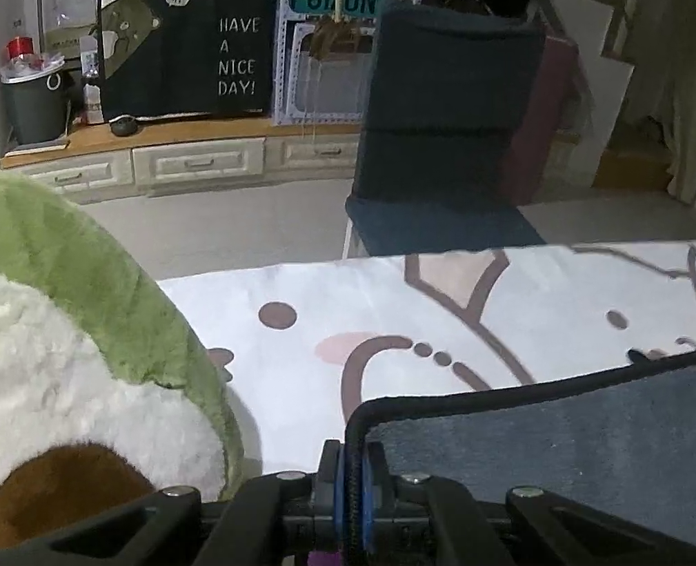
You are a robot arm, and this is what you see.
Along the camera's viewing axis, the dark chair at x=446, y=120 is 101.3 centimetres out.
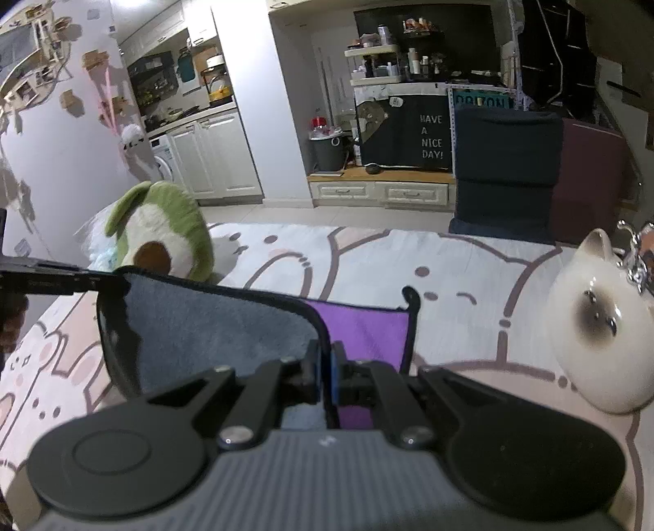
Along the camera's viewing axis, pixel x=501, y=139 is 77.3 centimetres out.
